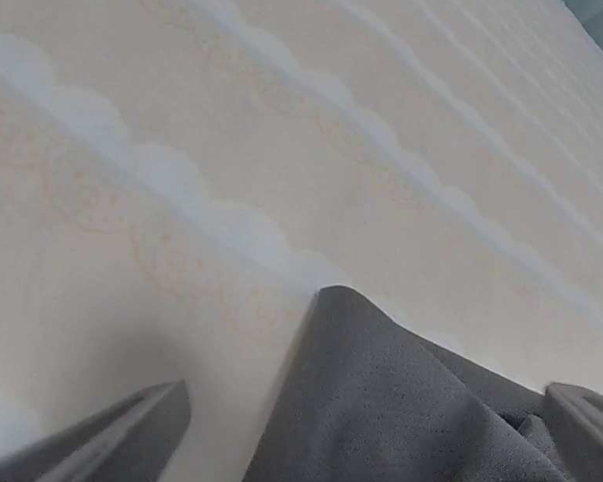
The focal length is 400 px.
| the spot at pixel <330, 19> observed depth | 7.3 in |
| line length the spot at pixel <164, 251> to the spot at pixel <19, 12> | 3.6 in |
| est. distance the spot at pixel <172, 390> to the spot at pixel <89, 402> | 0.7 in |
